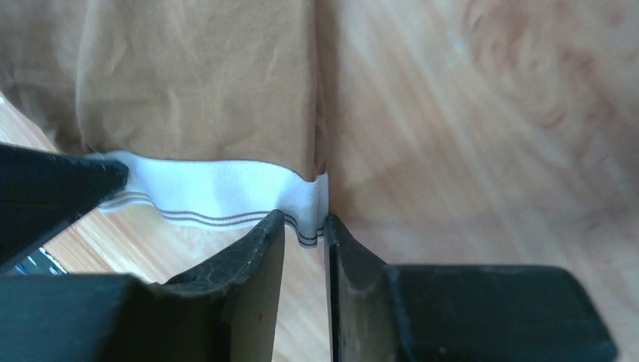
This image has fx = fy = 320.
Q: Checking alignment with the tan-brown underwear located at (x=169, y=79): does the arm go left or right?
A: left
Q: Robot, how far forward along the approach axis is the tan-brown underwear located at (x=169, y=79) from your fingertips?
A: 0.042 m
